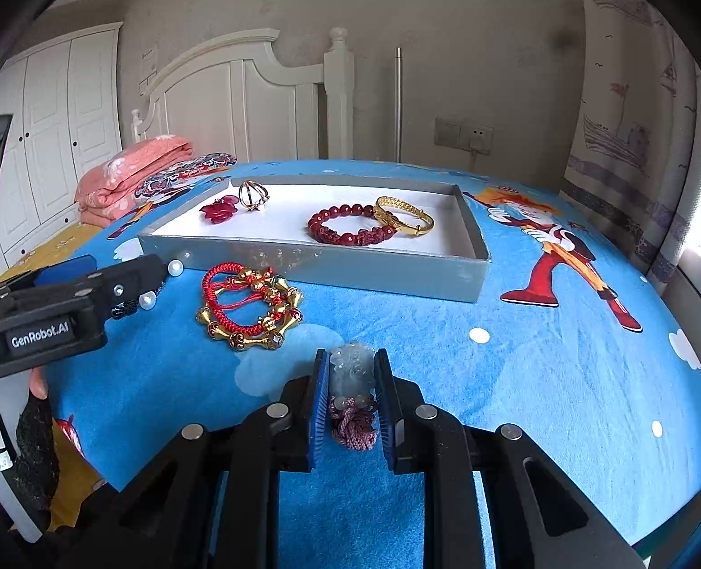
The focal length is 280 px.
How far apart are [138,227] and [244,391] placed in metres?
0.349

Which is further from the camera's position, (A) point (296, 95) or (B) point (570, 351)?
(A) point (296, 95)

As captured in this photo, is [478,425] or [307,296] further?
[307,296]

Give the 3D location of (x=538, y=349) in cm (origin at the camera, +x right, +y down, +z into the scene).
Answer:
(11.1, 3.8, 13.4)

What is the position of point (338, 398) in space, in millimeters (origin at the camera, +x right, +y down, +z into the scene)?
(-5, 44, 101)

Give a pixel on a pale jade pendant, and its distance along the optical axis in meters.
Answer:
(352, 370), 0.108 meters

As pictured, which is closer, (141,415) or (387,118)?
(141,415)

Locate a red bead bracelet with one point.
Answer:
[349,228]

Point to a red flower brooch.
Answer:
(221, 210)

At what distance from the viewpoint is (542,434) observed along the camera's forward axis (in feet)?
0.298

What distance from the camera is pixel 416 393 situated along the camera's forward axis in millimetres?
83

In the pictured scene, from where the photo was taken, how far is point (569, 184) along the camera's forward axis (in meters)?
0.435

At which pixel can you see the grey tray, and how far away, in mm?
[326,273], 179 mm

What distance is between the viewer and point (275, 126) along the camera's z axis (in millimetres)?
870

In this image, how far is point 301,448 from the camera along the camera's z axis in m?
0.061

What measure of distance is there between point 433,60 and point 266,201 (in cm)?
71.5

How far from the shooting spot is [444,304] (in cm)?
16.9

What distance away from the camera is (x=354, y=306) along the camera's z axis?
17.0 centimetres

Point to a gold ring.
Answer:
(253,194)

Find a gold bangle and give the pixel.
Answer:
(405, 215)

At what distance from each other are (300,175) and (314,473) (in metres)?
0.310

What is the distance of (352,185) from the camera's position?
310 mm
